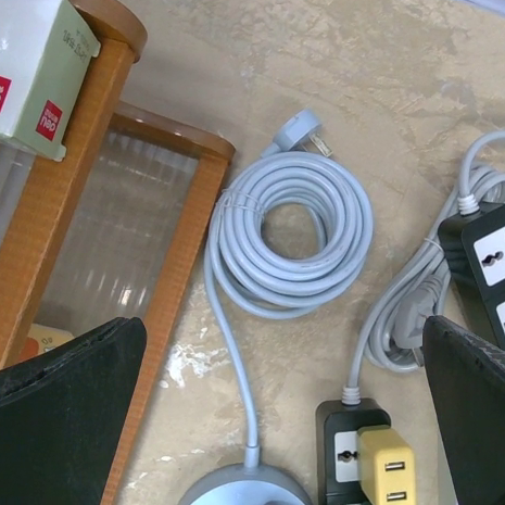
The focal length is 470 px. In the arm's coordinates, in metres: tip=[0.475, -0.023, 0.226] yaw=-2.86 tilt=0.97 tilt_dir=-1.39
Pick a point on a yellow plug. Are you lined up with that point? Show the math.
Yellow plug: pixel (384, 466)
Spot straight below the gripper: (254, 318)
Gap right in the image ≈ 0.076 m
Gap up in the image ≈ -0.087 m
Image right, in the arm's axes = (cos(yaw), sin(yaw)) = (cos(-2.86), sin(-2.86)) = (-0.961, -0.278)
Image up, in the arm's axes = (-sin(yaw), cos(yaw)) = (0.278, -0.961)
Move = gap right × image right + gap up × image up = 0.076 × (-0.961, -0.278) + (-0.087) × (0.278, -0.961) = (-0.097, 0.062) m
Goal = tip + move = (0.475, -0.023) + (-0.097, 0.062) = (0.378, 0.039) m
Length of the move = √((-0.097)² + 0.062²) = 0.115 m
Lined up (within 0.02 m)? 0.115 ≥ 0.02, so no
